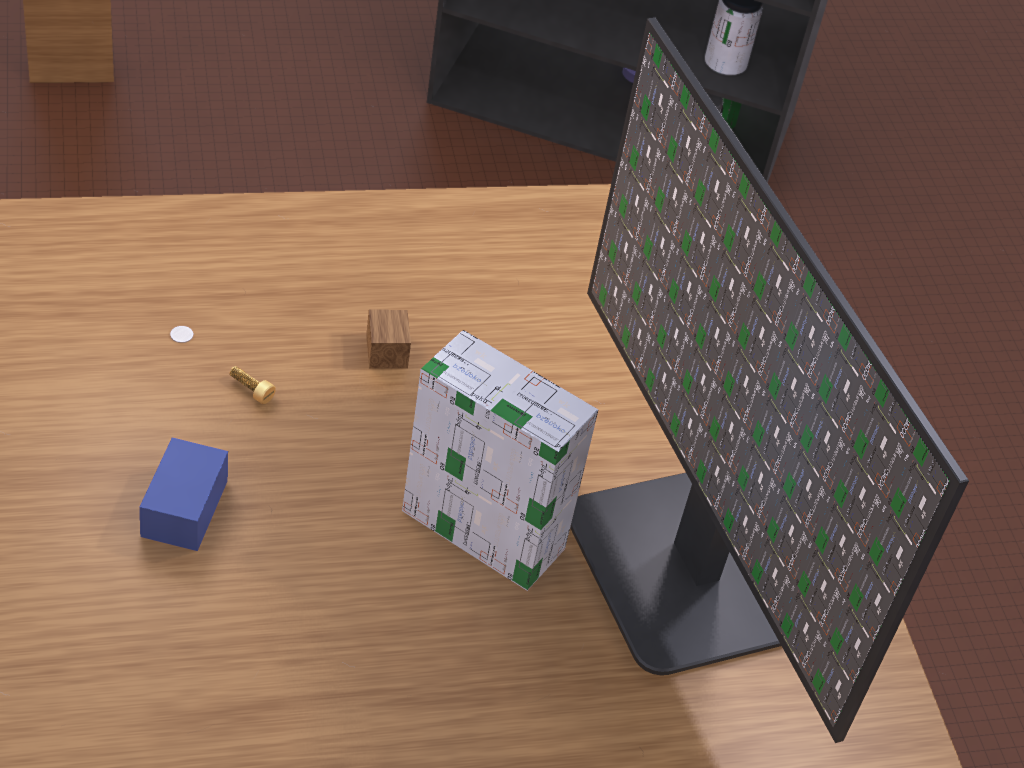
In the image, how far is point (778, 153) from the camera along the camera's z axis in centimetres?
345.0

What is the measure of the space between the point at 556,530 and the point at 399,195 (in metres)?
0.56

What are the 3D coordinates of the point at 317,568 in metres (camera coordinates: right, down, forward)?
(-0.186, 0.176, 1.727)

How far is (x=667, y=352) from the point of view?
1.70m

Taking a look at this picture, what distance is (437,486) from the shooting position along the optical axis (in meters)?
1.73

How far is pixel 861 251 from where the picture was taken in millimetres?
3285

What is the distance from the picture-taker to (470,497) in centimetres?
170.7

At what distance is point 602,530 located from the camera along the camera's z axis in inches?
70.49

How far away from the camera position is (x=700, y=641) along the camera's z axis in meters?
1.71

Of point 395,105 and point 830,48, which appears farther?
point 830,48

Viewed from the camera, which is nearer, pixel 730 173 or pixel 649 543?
pixel 730 173

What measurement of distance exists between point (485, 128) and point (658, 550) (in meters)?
1.74

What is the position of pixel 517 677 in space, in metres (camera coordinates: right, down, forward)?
(0.005, 0.271, 1.671)

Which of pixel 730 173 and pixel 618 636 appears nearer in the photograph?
pixel 730 173

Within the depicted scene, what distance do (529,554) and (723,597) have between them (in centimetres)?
20.0

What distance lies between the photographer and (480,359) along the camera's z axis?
1655mm

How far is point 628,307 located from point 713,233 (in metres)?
0.22
